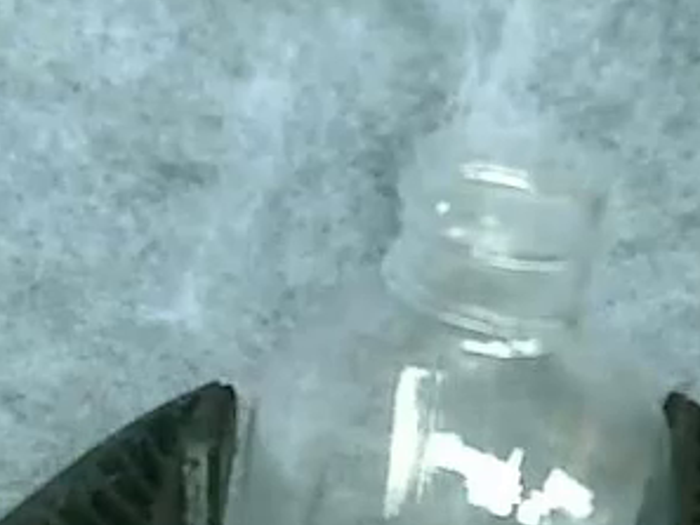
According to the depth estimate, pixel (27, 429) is 128 millimeters from the camera.
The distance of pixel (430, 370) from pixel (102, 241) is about 39 millimeters.
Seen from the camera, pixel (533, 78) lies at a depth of 110 millimeters.
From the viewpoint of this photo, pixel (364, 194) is 115 millimeters away.
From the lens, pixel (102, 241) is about 118 millimeters away.
